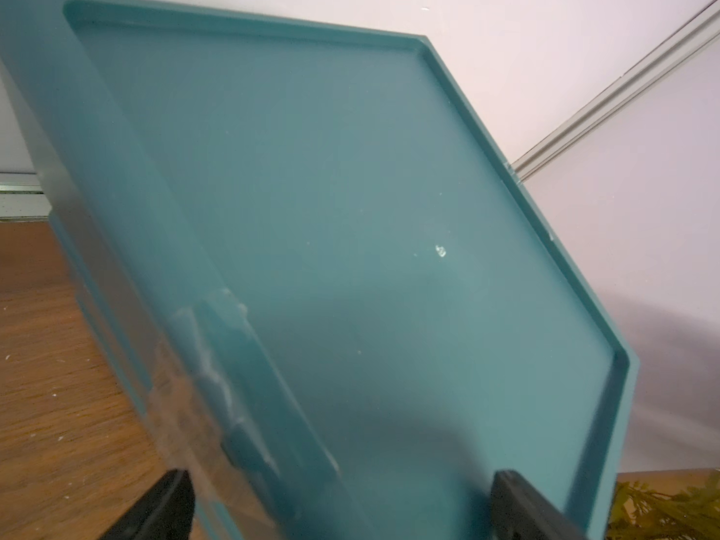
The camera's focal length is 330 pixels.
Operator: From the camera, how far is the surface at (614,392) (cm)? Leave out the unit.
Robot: 15.8
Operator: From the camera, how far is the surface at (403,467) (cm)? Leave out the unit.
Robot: 8.4
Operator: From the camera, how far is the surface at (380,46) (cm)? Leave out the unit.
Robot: 17.0
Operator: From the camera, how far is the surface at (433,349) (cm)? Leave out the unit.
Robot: 11.0
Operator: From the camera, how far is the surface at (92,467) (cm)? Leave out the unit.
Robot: 20.8
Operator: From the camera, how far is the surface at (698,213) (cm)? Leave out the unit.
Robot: 47.4
